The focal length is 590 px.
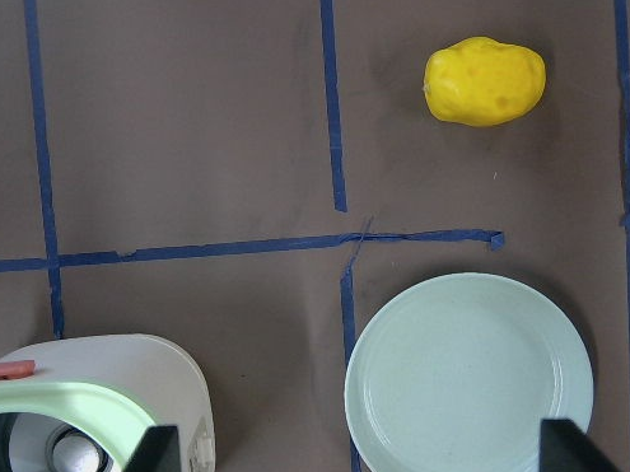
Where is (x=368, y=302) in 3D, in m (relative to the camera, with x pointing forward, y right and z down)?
(0.489, 0.044, 0.055)

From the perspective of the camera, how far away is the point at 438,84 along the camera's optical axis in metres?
0.426

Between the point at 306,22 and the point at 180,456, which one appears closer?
the point at 180,456

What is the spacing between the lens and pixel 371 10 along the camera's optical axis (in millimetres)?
466

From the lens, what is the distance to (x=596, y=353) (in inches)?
19.20

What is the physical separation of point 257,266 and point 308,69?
16.7 centimetres

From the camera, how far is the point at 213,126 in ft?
1.569

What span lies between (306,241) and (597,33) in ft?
0.940

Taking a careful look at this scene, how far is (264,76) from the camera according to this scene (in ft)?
1.552

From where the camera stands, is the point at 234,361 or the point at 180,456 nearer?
the point at 180,456

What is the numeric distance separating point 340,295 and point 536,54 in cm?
24.1

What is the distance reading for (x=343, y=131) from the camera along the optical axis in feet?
1.560

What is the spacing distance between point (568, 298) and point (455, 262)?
0.097m

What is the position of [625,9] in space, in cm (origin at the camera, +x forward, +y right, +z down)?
(46.0, 24.7, -18.0)

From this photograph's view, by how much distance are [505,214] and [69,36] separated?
38.4 cm

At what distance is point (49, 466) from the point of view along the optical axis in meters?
0.464

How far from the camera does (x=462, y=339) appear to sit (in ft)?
1.576

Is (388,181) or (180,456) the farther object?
(388,181)

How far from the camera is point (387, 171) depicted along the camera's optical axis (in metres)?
0.478

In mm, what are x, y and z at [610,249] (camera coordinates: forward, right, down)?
(479, 241, 11)

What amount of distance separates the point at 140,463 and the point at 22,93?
1.447 feet
